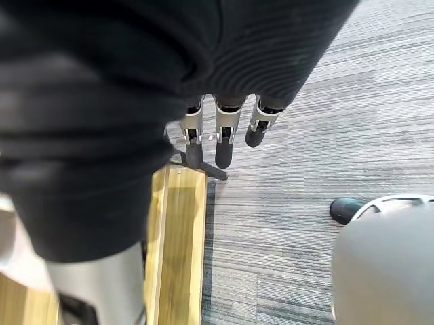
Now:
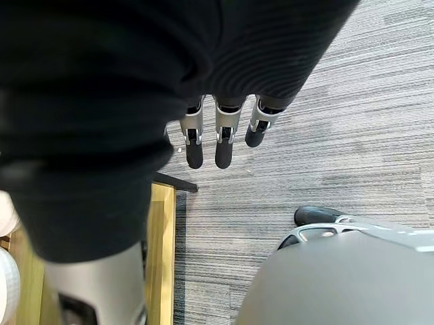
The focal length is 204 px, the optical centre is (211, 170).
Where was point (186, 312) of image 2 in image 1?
[212, 296]
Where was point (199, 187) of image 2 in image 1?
[229, 176]
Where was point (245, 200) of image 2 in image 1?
[276, 190]
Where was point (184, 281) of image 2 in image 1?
[211, 266]
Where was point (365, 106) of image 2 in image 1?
[415, 94]
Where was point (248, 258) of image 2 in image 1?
[277, 248]
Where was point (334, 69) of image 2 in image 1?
[382, 53]
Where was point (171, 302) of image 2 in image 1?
[200, 286]
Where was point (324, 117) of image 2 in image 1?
[369, 104]
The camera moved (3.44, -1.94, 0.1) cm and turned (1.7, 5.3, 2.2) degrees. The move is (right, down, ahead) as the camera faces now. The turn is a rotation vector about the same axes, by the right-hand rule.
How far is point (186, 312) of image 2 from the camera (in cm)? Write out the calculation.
Same point in image 1: (212, 296)
Lens distortion: small
Without the rotation = (212, 296) rotated by (-1.7, -5.3, -2.2) degrees = (198, 305)
Parallax in x = 198 - 186 = 12 px
Pixels from centre = 198 - 211 = -13 px
Depth = (focal length × move right - pixels from centre × move ahead) / parallax = (204 × 3.44 - (-13) × 0.1) / 12 = (701.76 - (-1.3)) / 12 = 703.06 / 12 = 58.6 cm
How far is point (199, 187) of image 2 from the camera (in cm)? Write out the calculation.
Same point in image 1: (229, 176)
Lens distortion: small
Without the rotation = (229, 176) rotated by (-1.7, -5.3, -2.2) degrees = (210, 182)
Parallax in x = 210 - 199 = 11 px
Pixels from centre = 210 - 211 = -1 px
Depth = (focal length × move right - pixels from centre × move ahead) / parallax = (204 × 3.44 - (-1) × 0.1) / 11 = (701.76 - (-0.1)) / 11 = 701.86 / 11 = 63.8 cm
